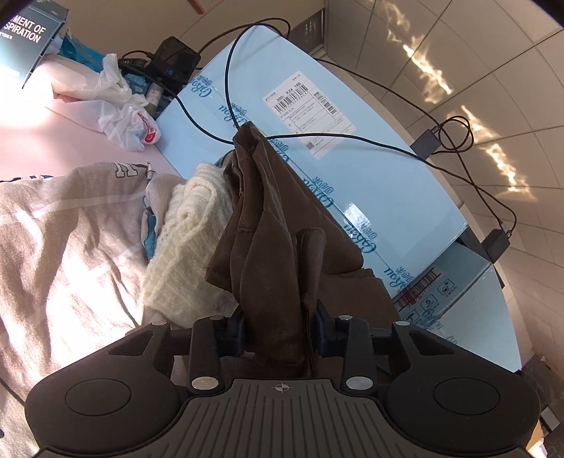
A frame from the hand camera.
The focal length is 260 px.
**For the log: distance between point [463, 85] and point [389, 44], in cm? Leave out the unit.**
94.4

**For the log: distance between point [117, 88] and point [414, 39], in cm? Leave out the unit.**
268.3

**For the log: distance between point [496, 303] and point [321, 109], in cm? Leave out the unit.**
43.6

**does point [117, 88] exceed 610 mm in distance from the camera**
no

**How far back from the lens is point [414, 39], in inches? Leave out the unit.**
67.2

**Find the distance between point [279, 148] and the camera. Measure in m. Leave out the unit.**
0.354

